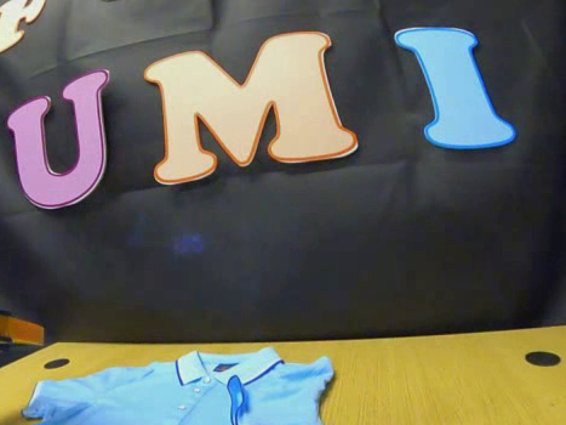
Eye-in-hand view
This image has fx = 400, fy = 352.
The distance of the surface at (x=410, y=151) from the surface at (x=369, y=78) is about 172 mm.
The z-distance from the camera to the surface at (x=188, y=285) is 693 mm.
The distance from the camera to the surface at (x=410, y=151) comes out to 642 mm.
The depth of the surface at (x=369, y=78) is 667 mm.
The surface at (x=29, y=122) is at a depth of 726 mm.
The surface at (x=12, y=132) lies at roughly 733 mm from the camera.
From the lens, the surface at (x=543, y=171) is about 600 mm away.
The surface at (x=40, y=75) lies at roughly 738 mm from the camera.
